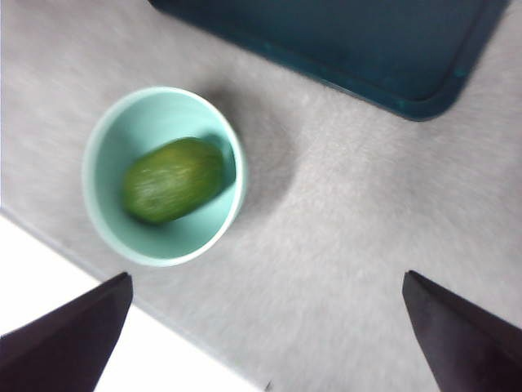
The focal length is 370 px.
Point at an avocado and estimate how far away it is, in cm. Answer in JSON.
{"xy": [173, 180], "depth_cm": 25.6}
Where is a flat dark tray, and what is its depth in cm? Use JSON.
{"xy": [351, 42], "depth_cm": 26.9}
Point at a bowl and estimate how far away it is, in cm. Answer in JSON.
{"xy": [107, 139], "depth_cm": 26.9}
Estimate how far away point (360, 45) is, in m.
0.267
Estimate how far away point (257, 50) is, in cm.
28.8
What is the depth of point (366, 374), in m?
0.268
